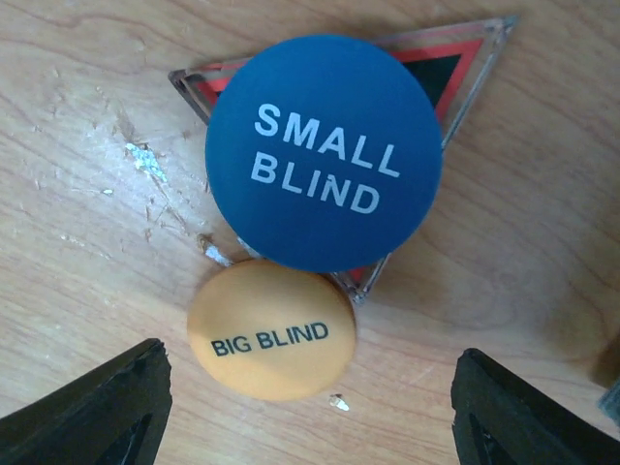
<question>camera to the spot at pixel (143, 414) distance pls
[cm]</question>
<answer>8.0 centimeters</answer>
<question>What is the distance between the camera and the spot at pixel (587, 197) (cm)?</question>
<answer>8.9 centimeters</answer>
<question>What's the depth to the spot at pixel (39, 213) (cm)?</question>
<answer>10.2 centimeters</answer>
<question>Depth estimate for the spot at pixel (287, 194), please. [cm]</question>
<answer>7.9 centimeters</answer>
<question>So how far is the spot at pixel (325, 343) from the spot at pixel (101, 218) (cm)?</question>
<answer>7.0 centimeters</answer>
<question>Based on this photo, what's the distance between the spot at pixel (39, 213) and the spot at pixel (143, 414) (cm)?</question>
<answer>6.2 centimeters</answer>
